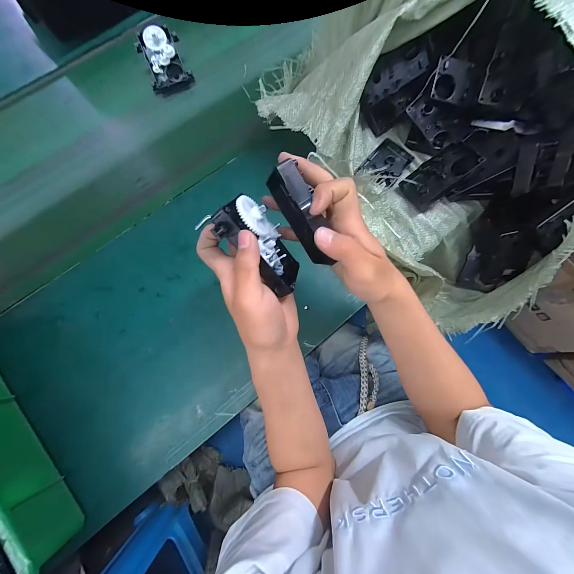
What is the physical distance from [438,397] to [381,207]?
0.271 m

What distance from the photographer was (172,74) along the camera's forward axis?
0.512 meters

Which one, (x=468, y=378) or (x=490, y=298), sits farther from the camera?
(x=490, y=298)

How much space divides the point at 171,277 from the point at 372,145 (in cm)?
41.1

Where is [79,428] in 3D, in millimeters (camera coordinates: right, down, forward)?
(-279, 190, 343)

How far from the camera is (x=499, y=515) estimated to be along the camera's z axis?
0.627 feet

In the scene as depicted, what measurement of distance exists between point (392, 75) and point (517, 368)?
1271mm

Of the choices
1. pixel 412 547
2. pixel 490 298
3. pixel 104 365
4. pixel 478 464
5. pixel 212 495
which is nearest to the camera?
pixel 412 547

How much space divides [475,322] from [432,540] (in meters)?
0.325

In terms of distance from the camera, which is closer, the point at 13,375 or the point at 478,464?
the point at 478,464

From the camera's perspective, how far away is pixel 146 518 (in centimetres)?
79.9

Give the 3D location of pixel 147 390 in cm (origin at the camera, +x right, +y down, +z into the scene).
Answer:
(-20.1, 14.9, 36.7)

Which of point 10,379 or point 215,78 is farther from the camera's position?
point 215,78

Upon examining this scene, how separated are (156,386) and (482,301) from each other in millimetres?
552

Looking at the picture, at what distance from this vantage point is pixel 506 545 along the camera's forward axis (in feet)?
0.572

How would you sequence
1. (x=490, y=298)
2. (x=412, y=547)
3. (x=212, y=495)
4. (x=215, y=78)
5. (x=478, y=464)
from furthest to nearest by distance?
1. (x=212, y=495)
2. (x=215, y=78)
3. (x=490, y=298)
4. (x=478, y=464)
5. (x=412, y=547)

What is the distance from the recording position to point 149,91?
519 millimetres

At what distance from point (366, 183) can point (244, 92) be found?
1.145 ft

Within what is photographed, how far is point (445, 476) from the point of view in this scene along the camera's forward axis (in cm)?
24.2

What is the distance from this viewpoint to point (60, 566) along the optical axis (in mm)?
619

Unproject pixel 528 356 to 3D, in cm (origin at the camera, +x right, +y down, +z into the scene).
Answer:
(98.5, 28.1, 103.8)

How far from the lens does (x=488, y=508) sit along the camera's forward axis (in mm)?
197

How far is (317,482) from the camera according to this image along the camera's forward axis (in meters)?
0.348
